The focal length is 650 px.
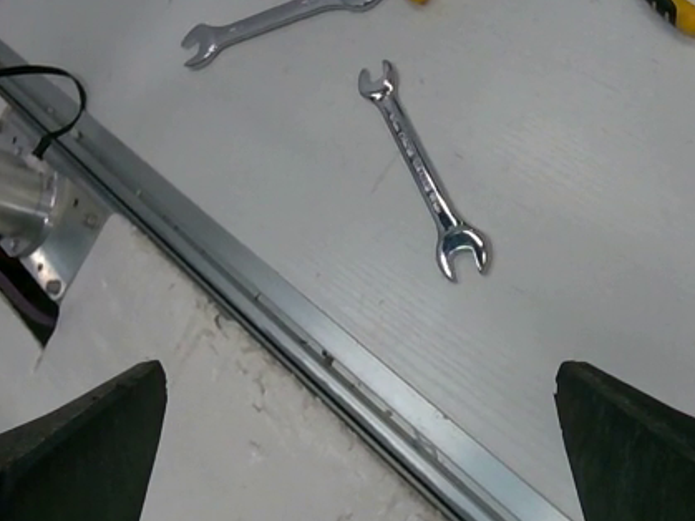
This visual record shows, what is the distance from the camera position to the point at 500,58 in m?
0.35

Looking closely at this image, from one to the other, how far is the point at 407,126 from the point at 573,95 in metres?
0.09

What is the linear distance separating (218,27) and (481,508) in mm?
367

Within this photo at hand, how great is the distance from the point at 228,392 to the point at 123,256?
0.472ft

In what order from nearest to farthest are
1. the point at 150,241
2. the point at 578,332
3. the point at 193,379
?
the point at 578,332, the point at 193,379, the point at 150,241

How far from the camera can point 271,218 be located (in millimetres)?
418

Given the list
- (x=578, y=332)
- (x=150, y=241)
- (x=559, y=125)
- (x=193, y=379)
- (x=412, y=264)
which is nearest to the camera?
(x=578, y=332)

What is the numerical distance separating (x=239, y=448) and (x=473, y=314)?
6.43 inches

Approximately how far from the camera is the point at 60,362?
1.614 ft

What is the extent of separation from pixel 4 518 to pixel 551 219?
0.28 metres

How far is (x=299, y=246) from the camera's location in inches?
15.81

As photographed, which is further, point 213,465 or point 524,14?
point 213,465

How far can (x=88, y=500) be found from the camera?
0.356ft

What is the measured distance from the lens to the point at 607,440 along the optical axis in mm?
116

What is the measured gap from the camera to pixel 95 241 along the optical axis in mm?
495

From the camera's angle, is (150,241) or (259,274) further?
(150,241)

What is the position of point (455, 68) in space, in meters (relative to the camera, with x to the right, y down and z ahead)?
(0.061, -0.108, 0.367)

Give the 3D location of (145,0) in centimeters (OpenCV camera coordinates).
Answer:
(-16.3, -20.9, 53.3)

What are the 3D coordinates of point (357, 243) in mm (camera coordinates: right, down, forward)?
(6, -10, 379)

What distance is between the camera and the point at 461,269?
0.34 meters

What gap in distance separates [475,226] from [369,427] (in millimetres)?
121

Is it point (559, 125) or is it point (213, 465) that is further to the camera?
point (213, 465)

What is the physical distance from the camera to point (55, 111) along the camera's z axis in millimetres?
569
